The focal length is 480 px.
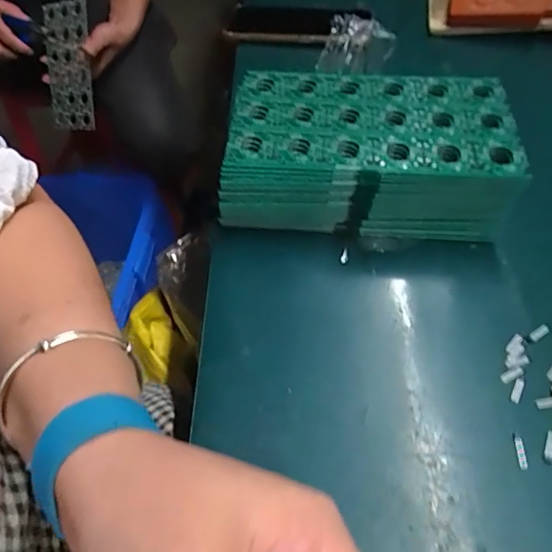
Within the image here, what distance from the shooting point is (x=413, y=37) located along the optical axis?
579mm

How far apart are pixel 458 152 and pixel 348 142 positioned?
0.250 ft

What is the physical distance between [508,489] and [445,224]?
0.179 metres

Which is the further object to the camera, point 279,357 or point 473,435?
point 279,357

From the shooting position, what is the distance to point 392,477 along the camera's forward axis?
25.6cm

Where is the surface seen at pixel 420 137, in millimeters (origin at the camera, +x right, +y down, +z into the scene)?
(103, -99, 345)

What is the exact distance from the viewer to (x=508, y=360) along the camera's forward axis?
295 millimetres

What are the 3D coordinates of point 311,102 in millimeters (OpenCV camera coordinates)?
(28, -136, 376)

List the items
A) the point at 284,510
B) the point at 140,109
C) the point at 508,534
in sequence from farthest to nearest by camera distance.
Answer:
the point at 140,109
the point at 508,534
the point at 284,510

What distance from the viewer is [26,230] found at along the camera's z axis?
11.06 inches

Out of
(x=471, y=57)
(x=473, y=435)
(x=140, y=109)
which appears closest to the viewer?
(x=473, y=435)

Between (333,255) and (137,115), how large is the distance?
2.385ft

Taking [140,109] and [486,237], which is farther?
[140,109]

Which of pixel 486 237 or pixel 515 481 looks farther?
pixel 486 237

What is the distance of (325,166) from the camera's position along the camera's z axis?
328 millimetres

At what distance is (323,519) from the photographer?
0.150 meters

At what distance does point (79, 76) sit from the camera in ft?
2.718

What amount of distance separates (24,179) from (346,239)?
216mm

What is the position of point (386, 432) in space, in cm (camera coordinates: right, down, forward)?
(6.3, 8.8, 27.3)

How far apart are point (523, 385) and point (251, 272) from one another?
189 mm

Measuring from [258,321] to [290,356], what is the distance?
0.109 ft

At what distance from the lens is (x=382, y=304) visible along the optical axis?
321 mm

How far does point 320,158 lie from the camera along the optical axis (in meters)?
0.333
